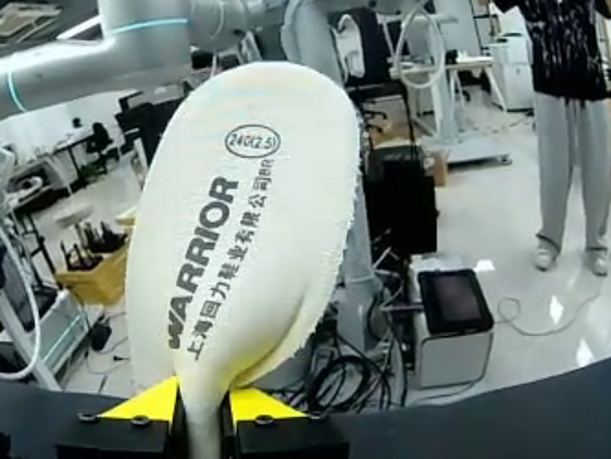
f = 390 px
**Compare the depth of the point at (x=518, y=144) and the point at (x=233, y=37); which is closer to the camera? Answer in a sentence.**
The point at (x=233, y=37) is the nearer one.

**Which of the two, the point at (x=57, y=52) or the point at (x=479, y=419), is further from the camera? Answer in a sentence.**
I think the point at (x=57, y=52).

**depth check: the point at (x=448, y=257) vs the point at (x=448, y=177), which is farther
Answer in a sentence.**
That's the point at (x=448, y=177).

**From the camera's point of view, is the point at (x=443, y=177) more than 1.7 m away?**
Yes

